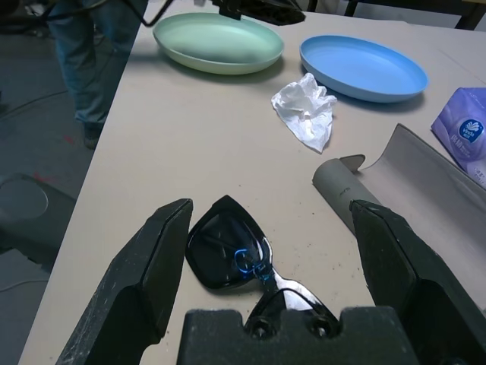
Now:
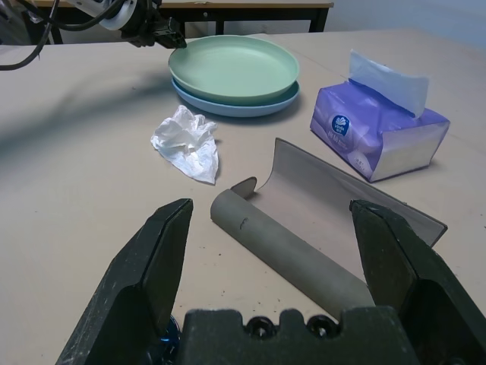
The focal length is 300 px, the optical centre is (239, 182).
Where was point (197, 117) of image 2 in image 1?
[320, 88]
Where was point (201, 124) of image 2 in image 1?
[322, 95]
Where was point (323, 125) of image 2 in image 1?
[449, 127]
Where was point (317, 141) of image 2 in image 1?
[435, 143]
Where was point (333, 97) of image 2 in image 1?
[472, 100]
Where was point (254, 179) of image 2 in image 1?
[363, 157]
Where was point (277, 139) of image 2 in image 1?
[399, 125]
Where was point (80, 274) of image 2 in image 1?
[196, 190]
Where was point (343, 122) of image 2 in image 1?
[475, 128]
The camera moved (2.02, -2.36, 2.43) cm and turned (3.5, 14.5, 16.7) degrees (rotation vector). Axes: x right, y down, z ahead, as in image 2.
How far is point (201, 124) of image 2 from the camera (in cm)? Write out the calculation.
Match in image 1: (322, 95)
Lens distortion: small
With the camera's turn undone = (322, 95) rotated by (-3.5, -14.5, -16.7) degrees = (220, 108)
Disparity in x = 220 - 201 = 19 px
Pixels from centre = 220 - 239 = -19 px
Depth = (focal length * move right - pixels from centre * move ahead) / disparity = (300 * 2.02 - (-19) * 2.43) / 19 = (606 - (-46.17)) / 19 = 652.17 / 19 = 34.3 cm
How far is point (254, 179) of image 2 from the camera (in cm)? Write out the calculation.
Match in image 1: (363, 157)
Lens distortion: small
With the camera's turn undone = (363, 157) rotated by (-3.5, -14.5, -16.7) degrees = (273, 155)
Disparity in y = 155 - 179 = -24 px
Pixels from centre = 155 - 182 = -27 px
Depth = (focal length * move down - pixels from centre * move ahead) / disparity = (300 * (-2.36) - (-27) * 2.43) / (-24) = (-708 - (-65.61)) / (-24) = -642.39 / (-24) = 26.8 cm
